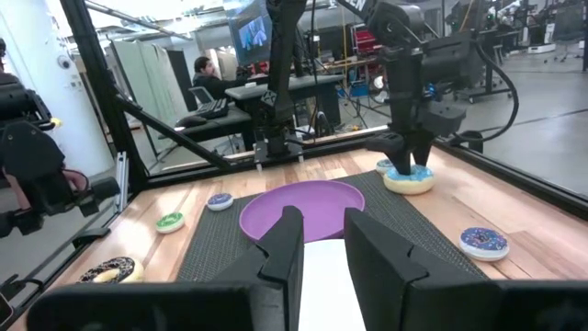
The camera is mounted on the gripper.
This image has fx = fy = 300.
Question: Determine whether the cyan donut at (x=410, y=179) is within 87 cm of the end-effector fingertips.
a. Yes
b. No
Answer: a. Yes

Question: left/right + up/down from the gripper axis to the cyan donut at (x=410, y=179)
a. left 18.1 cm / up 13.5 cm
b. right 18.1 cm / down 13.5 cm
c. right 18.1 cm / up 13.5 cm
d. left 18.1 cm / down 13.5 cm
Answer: b. right 18.1 cm / down 13.5 cm

